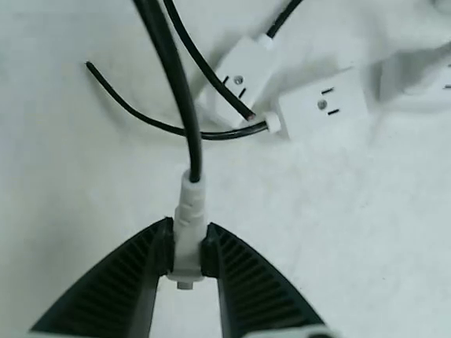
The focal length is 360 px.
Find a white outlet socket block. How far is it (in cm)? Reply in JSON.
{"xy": [326, 98], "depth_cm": 20.8}
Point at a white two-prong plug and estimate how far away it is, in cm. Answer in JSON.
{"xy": [189, 211], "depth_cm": 12.3}
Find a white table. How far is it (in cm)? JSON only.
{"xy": [50, 172], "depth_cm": 23.6}
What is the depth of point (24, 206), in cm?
23.7
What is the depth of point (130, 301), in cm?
9.4
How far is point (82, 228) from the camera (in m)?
0.23
